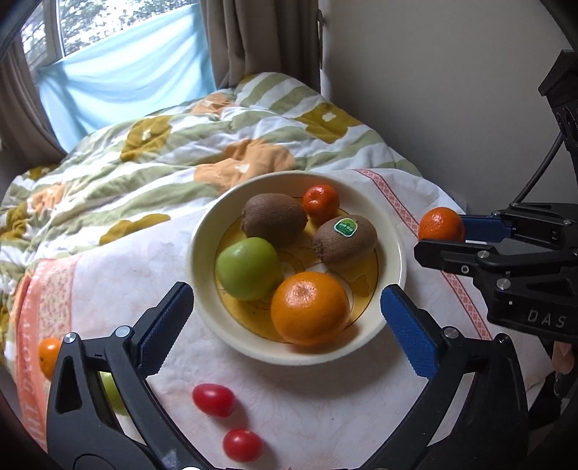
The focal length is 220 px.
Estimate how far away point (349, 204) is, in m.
0.239
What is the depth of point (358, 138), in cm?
60.7
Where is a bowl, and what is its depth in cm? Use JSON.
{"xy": [223, 213], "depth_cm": 22.9}
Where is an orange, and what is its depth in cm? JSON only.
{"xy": [310, 304], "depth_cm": 13.9}
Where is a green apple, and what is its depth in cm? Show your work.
Pixel: (249, 273)
Edge pixels: (221, 284), (277, 257)
Size in pixels = sqrt((277 - 221)**2 + (284 - 257)**2) = 62 px
Actual size ~ 4.9 cm
Depth = focal length * actual size / size in pixels = 220 * 4.9 / 62 = 17.4 cm
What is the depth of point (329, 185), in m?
0.245
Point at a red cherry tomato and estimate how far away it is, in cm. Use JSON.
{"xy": [215, 400], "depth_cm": 11.7}
